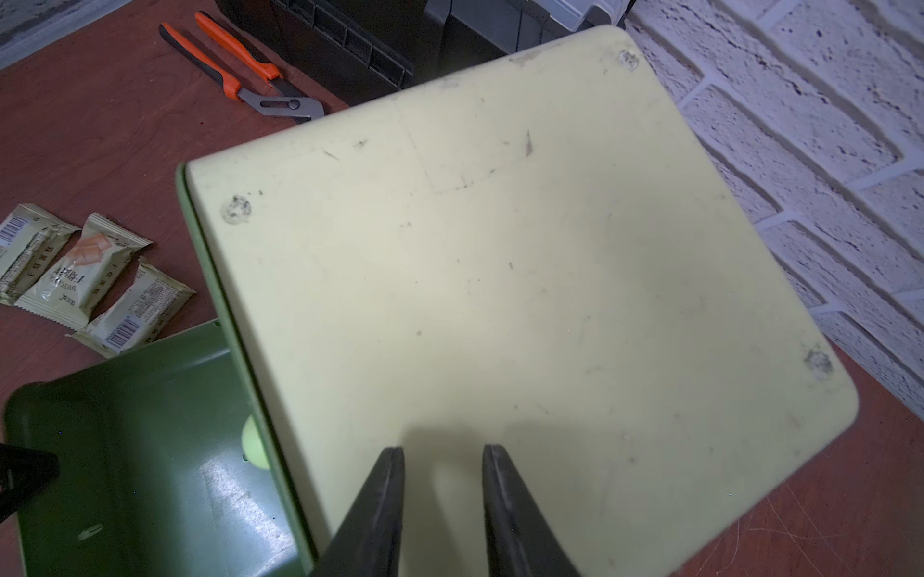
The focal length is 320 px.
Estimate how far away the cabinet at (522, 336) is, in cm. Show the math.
True span: about 20.1 cm
Edges: (259, 427), (769, 252)
Apparent span = sqrt((769 - 259)^2 + (427 - 252)^2) = 539 px
Depth = focal length * true span / apparent span = 320 * 20.1 / 539 = 11.9 cm
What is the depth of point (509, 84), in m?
0.138
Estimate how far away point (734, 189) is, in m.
0.391
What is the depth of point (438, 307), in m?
0.112
